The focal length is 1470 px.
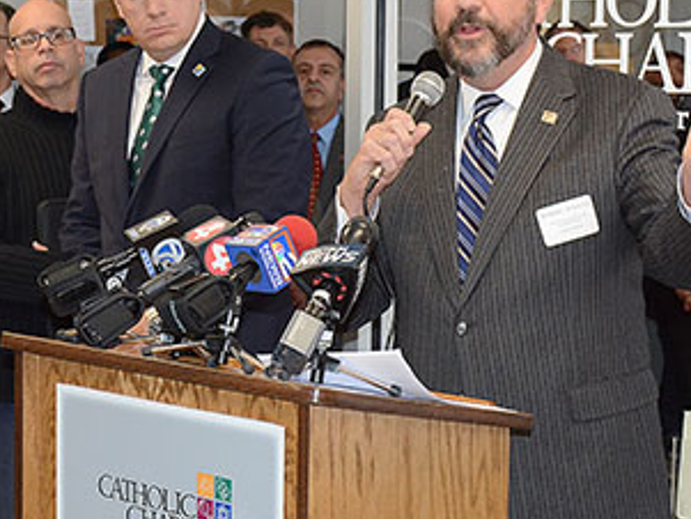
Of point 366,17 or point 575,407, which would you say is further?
point 366,17

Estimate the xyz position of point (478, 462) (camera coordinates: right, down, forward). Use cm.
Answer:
(19, 29, 210)

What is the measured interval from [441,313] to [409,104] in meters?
0.37

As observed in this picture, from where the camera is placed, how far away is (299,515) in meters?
1.88

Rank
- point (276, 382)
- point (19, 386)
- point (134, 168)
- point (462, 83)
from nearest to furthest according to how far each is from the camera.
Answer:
point (276, 382) < point (19, 386) < point (462, 83) < point (134, 168)

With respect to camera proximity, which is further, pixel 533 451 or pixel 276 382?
pixel 533 451

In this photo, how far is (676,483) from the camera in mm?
3282

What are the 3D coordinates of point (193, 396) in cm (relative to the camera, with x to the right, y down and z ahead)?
(-21, 19, 200)

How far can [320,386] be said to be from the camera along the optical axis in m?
1.88

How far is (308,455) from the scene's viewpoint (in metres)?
1.87

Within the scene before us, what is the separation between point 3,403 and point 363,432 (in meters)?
1.96

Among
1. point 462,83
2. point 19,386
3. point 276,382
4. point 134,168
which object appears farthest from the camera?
point 134,168

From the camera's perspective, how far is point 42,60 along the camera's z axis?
12.2 ft

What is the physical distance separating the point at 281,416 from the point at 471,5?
92 centimetres

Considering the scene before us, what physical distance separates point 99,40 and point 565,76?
6.59 ft

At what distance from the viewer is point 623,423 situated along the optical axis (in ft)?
8.16

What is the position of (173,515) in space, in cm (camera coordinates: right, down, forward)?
(-24, 36, 203)

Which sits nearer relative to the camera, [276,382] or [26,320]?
[276,382]

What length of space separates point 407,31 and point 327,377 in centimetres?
174

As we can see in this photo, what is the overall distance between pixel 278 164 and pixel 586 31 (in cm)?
73

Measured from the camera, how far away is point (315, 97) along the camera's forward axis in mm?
3696

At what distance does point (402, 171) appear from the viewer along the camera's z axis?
264 centimetres

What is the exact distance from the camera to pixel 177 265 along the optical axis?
2.09 m
